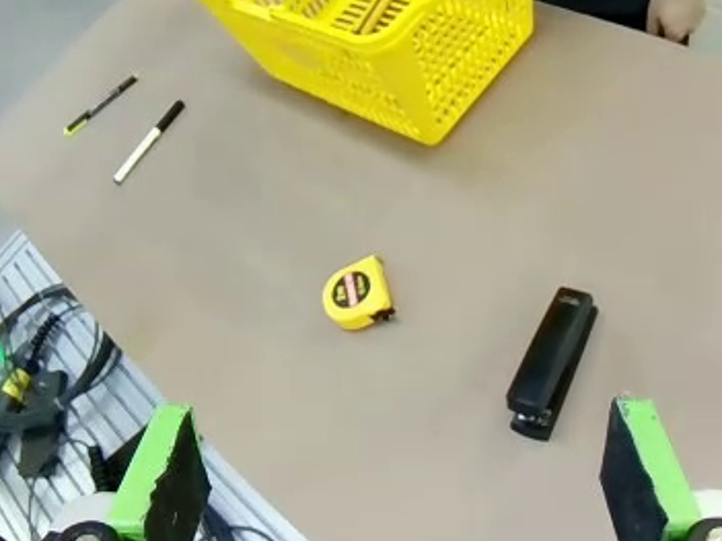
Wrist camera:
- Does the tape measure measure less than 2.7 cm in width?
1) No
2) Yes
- 1
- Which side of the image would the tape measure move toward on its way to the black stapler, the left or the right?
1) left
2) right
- 2
